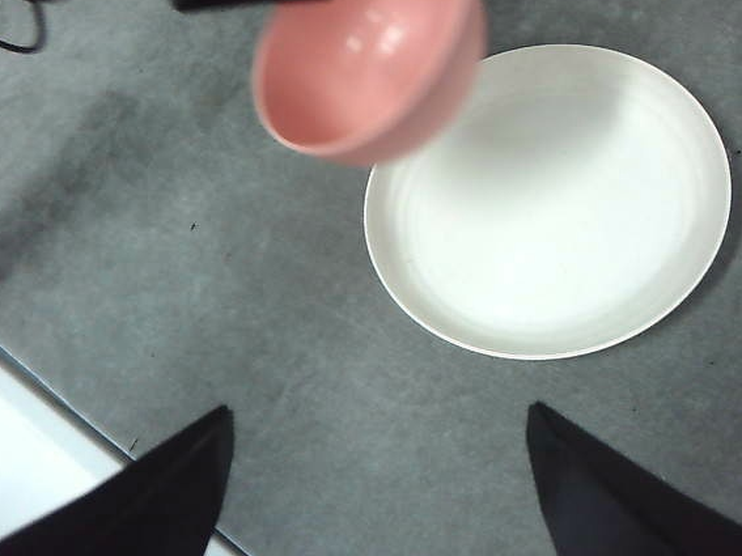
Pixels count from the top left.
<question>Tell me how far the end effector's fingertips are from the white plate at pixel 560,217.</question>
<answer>0.258 m</answer>
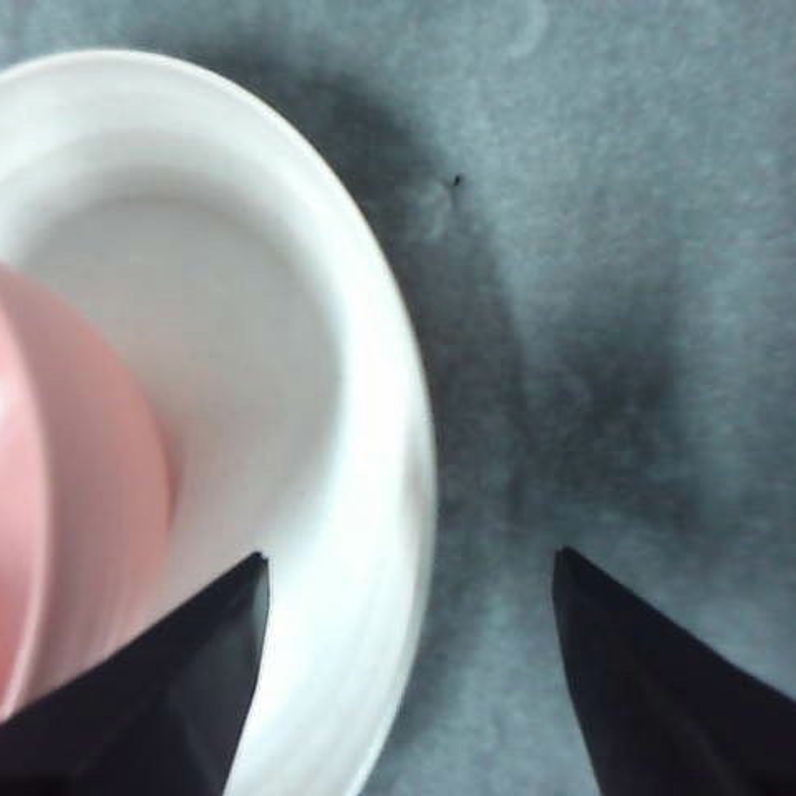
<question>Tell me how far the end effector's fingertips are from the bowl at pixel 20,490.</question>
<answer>0.127 m</answer>
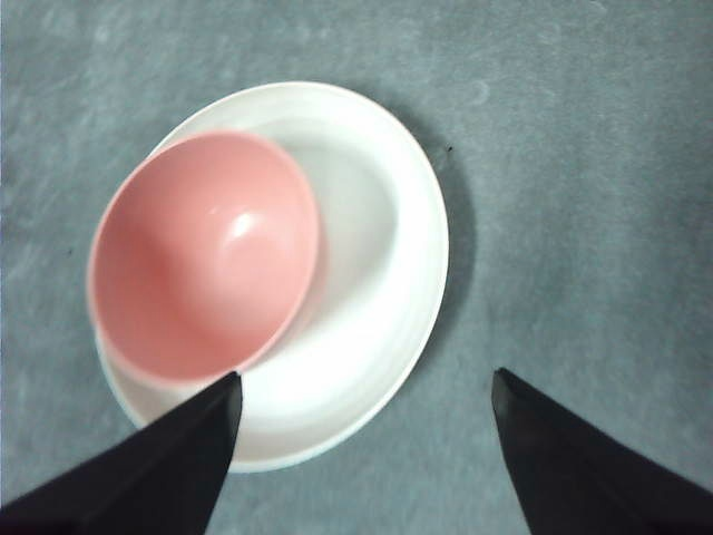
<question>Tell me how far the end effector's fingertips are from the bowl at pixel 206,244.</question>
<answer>0.198 m</answer>
